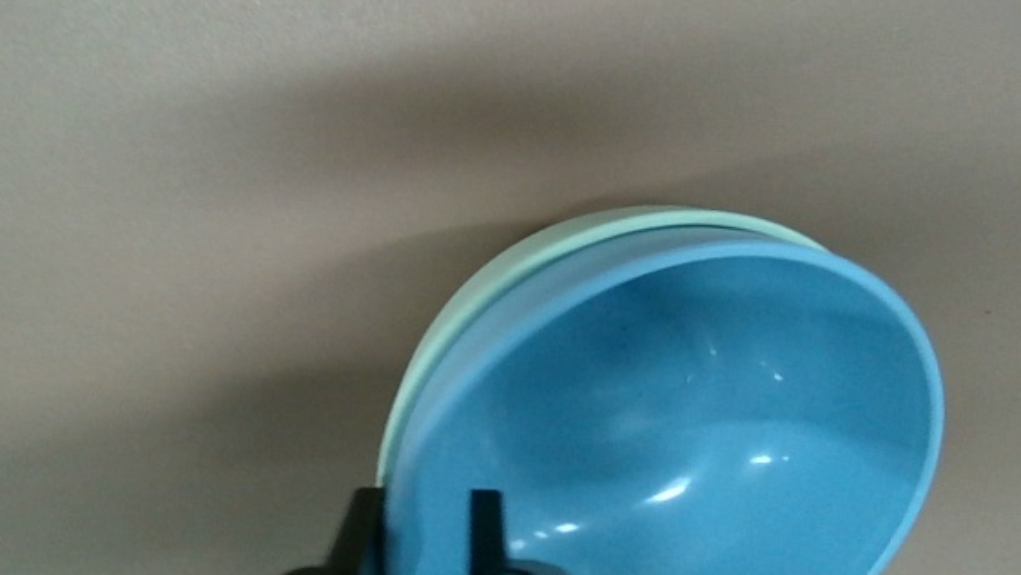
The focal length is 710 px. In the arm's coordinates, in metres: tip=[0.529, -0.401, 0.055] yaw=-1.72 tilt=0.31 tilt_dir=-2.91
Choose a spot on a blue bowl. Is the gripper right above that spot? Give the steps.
Blue bowl: pixel (684, 423)
Going straight down, the gripper lands at: (427, 533)
Offset right in the image ≈ 0.082 m
Offset up in the image ≈ -0.009 m (measured in the arm's xy plane; from this camera angle, the point appears above the landing spot)
Image right, in the arm's axes = (cos(yaw), sin(yaw)) = (cos(-1.72), sin(-1.72)) = (-0.149, -0.989)
Image up, in the arm's axes = (-sin(yaw), cos(yaw)) = (0.989, -0.149)
Move = offset right · image right + offset up · image up = 0.082 · (-0.149, -0.989) + (-0.009) · (0.989, -0.149) = (-0.021, -0.080) m
Target = tip + move = (0.529, -0.401) + (-0.021, -0.080) = (0.508, -0.481) m
Length of the move = √((-0.021)² + (-0.080)²) = 0.083 m
Lined up (within 0.02 m)? 0.083 ≥ 0.02, so no
